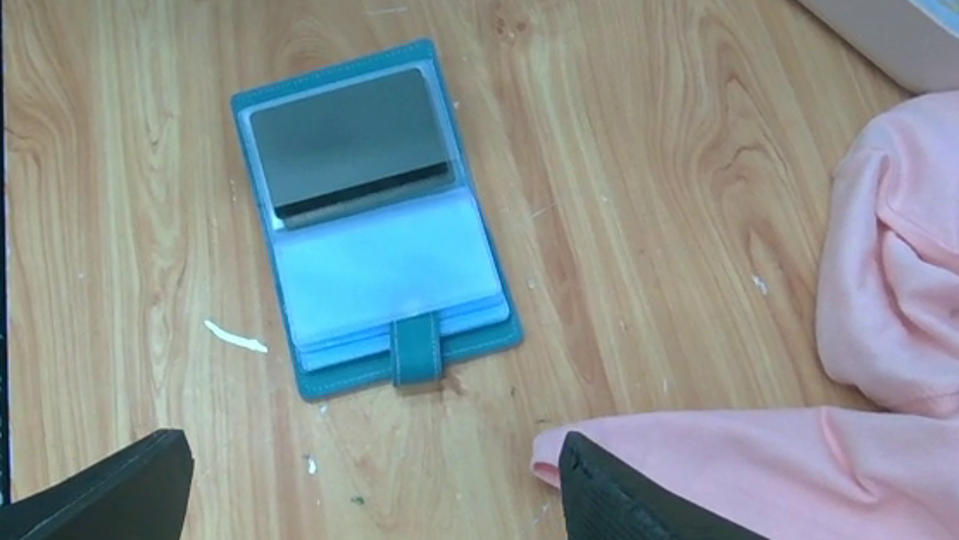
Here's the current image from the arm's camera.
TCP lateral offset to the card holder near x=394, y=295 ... Right 0.5 cm.
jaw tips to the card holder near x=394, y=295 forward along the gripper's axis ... 15.1 cm.
